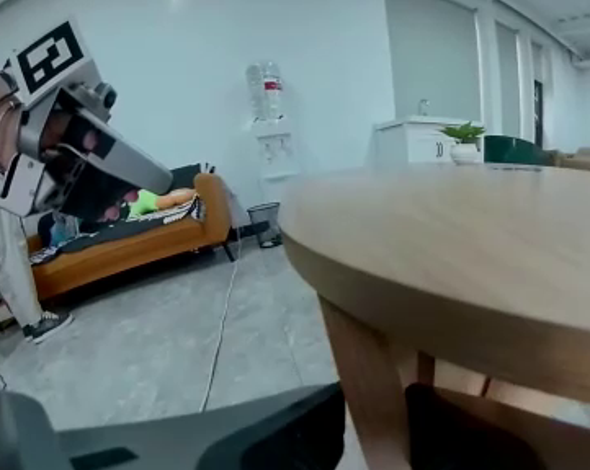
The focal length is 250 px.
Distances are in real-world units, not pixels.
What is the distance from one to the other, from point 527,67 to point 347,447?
4795 millimetres

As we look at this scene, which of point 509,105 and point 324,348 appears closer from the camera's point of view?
point 324,348

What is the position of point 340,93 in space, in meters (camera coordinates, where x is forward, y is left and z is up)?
(2.031, -0.330, 1.245)

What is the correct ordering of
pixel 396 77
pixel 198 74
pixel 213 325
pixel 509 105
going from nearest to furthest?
pixel 213 325
pixel 198 74
pixel 396 77
pixel 509 105

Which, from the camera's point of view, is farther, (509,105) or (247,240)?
(509,105)

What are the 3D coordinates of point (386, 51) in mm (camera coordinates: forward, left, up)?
(1988, -727, 1786)

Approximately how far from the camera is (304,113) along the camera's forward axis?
6.644 ft

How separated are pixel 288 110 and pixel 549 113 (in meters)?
4.262

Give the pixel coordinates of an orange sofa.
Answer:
(129,260)

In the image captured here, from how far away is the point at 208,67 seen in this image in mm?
1832

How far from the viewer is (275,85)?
5.611ft

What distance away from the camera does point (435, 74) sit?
222.4cm

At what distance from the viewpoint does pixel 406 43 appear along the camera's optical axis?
2092 millimetres

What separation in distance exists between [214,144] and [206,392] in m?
1.806

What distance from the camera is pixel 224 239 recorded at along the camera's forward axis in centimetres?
150.5

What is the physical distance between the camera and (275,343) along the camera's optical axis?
0.719 metres

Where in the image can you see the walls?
[185,31]

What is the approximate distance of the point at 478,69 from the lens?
90.33 inches

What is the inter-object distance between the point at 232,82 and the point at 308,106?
62.6 centimetres
